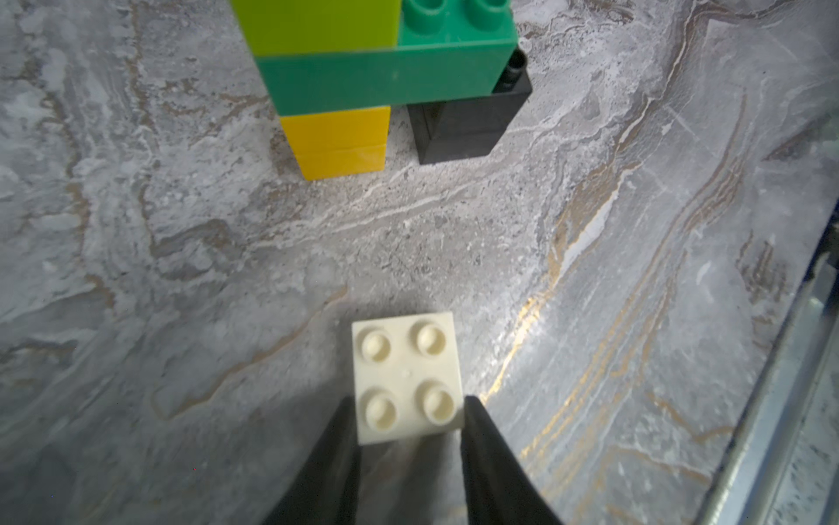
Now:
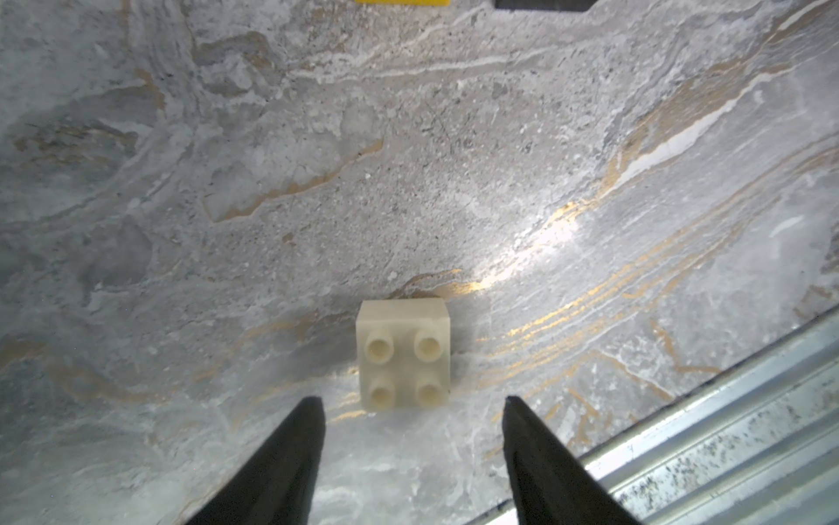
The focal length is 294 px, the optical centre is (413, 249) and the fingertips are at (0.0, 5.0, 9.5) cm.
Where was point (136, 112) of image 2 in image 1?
[80, 317]
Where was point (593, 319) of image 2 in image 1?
[595, 410]
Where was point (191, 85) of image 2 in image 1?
[147, 278]
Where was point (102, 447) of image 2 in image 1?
out of view
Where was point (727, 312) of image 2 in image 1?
[705, 362]
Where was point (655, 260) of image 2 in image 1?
[622, 331]
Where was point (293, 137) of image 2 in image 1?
[257, 303]
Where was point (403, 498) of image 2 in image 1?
out of view
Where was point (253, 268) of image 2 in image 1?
[213, 468]
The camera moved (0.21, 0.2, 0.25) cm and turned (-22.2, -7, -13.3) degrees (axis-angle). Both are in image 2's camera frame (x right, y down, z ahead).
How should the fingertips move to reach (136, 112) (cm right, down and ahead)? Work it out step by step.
In image 1: (80, 317)
Lens distortion: small, but non-square pixels can throw off triangulation
Depth ≈ 10.0 cm
Right of the camera ≈ -9.5 cm
Down from the camera ≈ -4.4 cm
From the fingertips = (right, down, depth) - fingertips = (-9.5, -4.4, 10.0) - (0.0, 5.0, 9.5) = (-9.5, -9.4, 0.5) cm
Would the fingertips close on that exact spot? no
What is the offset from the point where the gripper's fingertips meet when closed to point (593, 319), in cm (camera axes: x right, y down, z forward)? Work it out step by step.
In image 1: (595, 410)
Lens distortion: small
Corrected for the turn = (595, 410) rotated by (22.2, 7, 13.3) degrees = (589, 326)
Parallax in y = 326 - 319 = 7 px, too small to triangulate
Depth ≈ 12.2 cm
Right of the camera ≈ 7.5 cm
Down from the camera ≈ 2.7 cm
From the fingertips = (right, down, depth) - fingertips = (7.5, 2.7, 12.2) - (0.0, 5.0, 9.5) = (7.5, -2.3, 2.7) cm
Would the fingertips close on that exact spot? no
